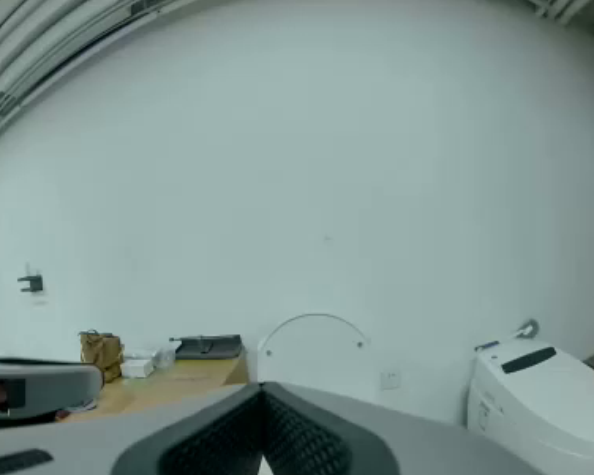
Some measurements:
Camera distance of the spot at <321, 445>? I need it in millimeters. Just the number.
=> 62
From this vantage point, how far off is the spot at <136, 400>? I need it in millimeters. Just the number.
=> 514
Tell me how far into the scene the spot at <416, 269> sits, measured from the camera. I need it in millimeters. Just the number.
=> 910
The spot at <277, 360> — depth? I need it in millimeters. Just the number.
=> 669
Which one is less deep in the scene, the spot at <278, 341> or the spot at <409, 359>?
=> spot at <278, 341>
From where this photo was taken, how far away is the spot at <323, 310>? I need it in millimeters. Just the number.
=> 909
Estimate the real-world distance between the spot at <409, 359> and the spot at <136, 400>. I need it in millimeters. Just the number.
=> 1015
